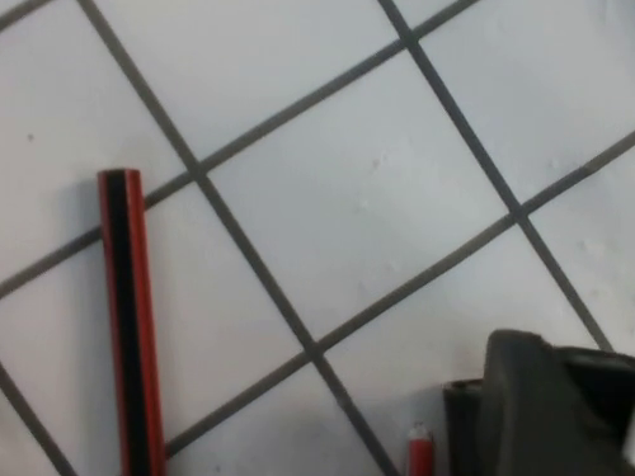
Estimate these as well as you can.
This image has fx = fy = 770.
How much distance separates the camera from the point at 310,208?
14.2 centimetres
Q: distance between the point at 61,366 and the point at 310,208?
5.2 centimetres
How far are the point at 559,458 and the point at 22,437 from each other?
9.5 centimetres
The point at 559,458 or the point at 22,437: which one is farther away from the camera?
the point at 22,437
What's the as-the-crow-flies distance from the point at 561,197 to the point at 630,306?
2.5 centimetres
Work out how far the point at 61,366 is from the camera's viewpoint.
13.5 centimetres
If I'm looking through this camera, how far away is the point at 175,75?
13.9 centimetres
